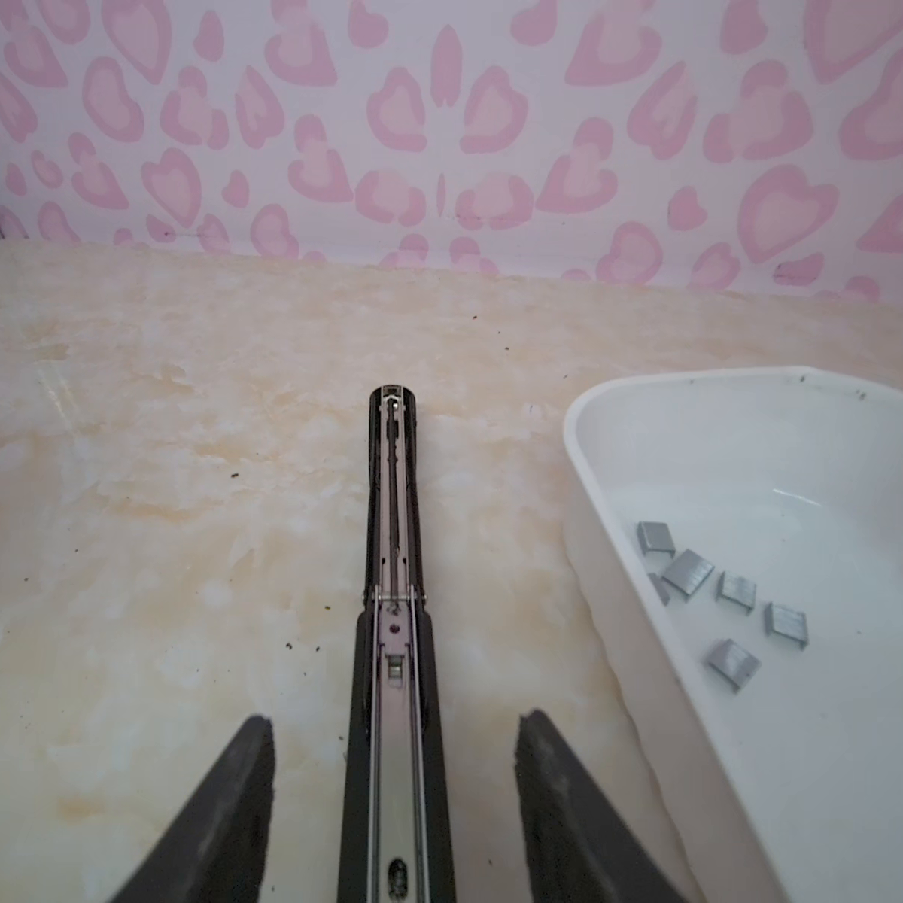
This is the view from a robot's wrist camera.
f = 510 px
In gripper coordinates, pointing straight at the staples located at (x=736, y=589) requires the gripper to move down.
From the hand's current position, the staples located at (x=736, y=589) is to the right.
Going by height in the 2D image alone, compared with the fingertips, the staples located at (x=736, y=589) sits higher.
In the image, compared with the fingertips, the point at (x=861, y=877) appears lower.
